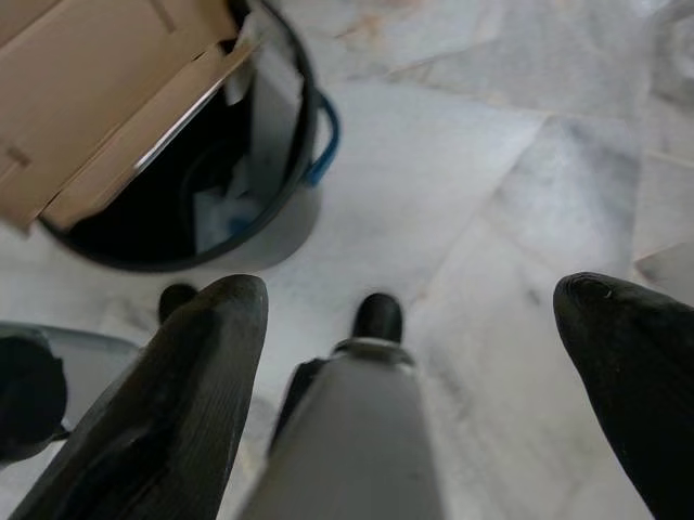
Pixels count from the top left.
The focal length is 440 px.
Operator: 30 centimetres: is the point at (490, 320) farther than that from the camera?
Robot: Yes
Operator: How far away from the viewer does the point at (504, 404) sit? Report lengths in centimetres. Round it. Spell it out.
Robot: Sixty-two centimetres
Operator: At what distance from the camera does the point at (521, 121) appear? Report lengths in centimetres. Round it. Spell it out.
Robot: Sixty-five centimetres
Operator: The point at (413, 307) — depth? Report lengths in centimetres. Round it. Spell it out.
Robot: Sixty-four centimetres
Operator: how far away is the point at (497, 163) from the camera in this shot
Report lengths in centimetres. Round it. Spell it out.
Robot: Sixty-five centimetres
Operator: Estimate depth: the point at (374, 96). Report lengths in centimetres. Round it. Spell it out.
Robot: Sixty-six centimetres
